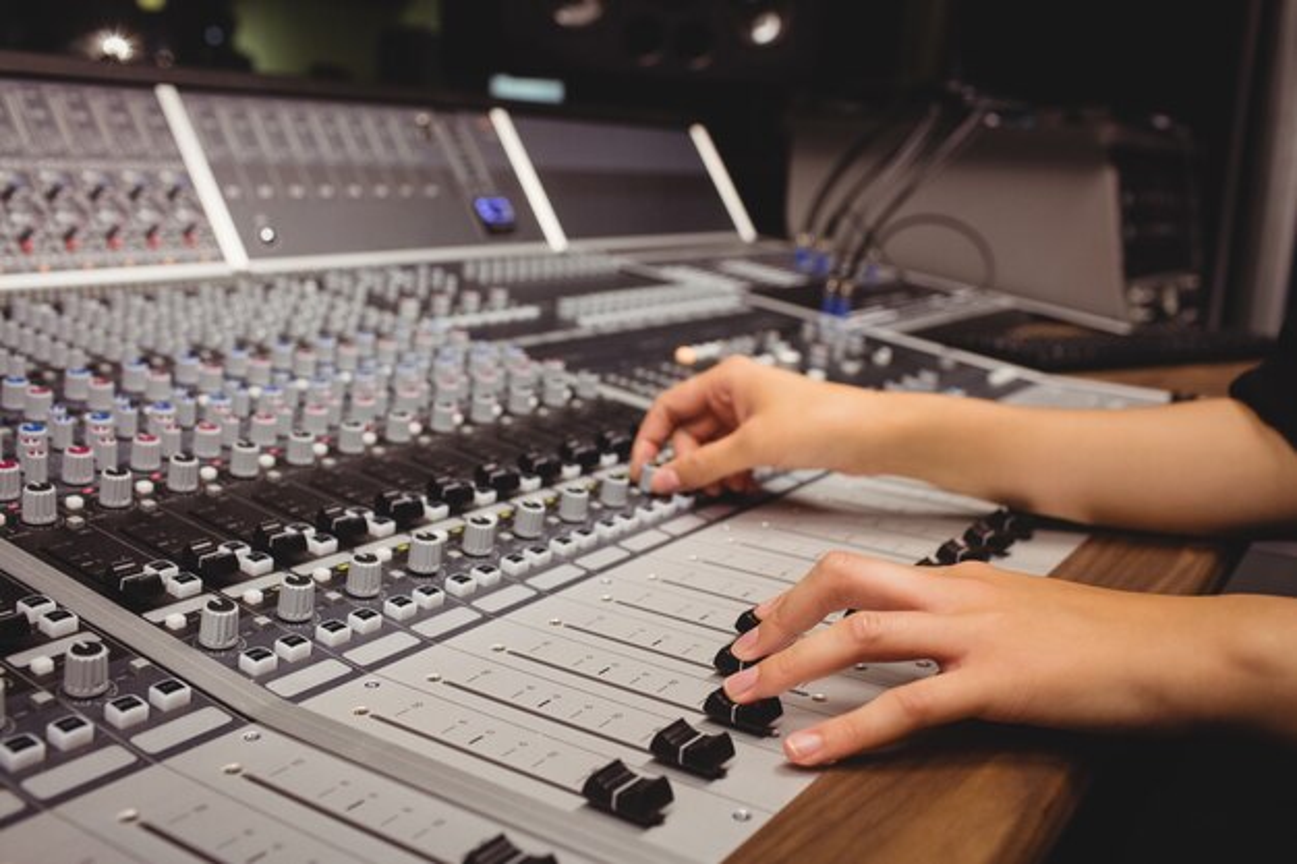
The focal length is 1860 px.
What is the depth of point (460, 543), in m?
0.822
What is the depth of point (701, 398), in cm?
100.4
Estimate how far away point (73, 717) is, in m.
0.663
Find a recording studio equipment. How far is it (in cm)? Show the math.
Location: (1051, 216)
Endpoints: (794, 183), (1200, 241)
Span in the image = sqrt((1200 - 794)^2 + (241 - 183)^2) = 410 px
Physical span ≈ 38.0 cm
Distance = focal length * physical span / span in the image = 1860 * 38.0 / 410 = 172.4 cm
